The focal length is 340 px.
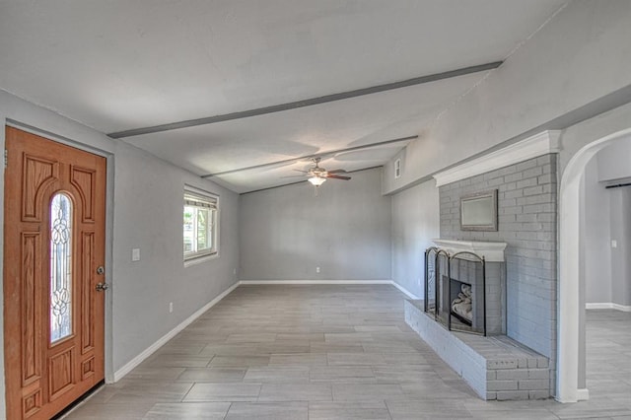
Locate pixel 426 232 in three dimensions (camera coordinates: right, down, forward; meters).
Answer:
(1.93, 0.39, 5.88)

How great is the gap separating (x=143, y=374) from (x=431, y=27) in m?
3.76

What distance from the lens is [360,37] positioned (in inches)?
78.9

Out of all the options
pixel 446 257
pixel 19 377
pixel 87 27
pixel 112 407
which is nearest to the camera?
pixel 87 27

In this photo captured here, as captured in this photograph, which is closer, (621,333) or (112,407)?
(112,407)

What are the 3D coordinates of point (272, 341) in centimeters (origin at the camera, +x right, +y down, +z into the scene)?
(-52, 161, 413)

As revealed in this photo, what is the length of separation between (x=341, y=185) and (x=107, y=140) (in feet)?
19.2

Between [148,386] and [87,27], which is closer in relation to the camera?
[87,27]

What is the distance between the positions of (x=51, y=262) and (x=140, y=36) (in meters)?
1.80

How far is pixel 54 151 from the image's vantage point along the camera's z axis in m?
2.44

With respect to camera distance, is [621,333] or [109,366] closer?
[109,366]

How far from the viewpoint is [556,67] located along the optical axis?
2.30m

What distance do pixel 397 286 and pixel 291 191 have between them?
334cm

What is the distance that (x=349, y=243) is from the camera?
8.25 m

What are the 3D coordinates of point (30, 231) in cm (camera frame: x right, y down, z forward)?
(-186, 14, 221)

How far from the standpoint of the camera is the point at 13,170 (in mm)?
2088

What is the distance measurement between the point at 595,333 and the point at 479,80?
365 centimetres

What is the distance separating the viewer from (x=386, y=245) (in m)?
8.21

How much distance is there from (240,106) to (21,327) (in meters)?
2.09

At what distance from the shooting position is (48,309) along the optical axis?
93.8 inches

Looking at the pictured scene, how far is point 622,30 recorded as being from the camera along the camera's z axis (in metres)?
1.80

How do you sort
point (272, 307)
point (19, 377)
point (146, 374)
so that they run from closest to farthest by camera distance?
1. point (19, 377)
2. point (146, 374)
3. point (272, 307)

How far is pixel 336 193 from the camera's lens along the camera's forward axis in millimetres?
8273
